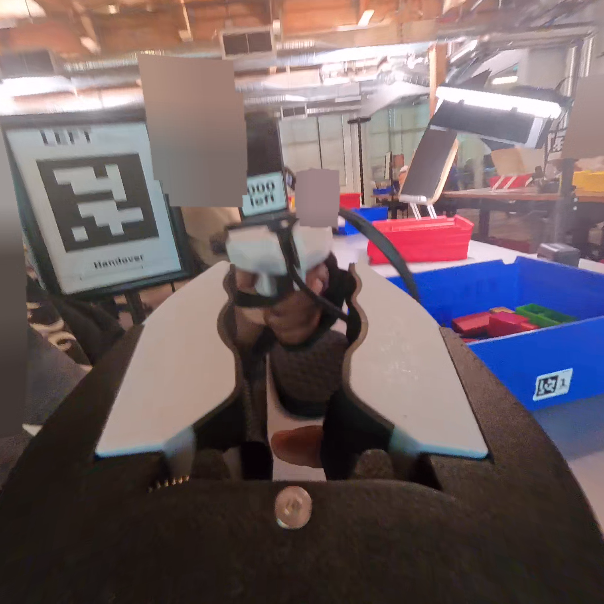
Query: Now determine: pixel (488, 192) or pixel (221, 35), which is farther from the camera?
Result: pixel (221, 35)
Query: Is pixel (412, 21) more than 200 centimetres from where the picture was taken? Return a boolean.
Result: true
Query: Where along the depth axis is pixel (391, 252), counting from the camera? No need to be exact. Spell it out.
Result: eighteen centimetres
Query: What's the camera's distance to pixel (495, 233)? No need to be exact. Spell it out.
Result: three hundred sixteen centimetres
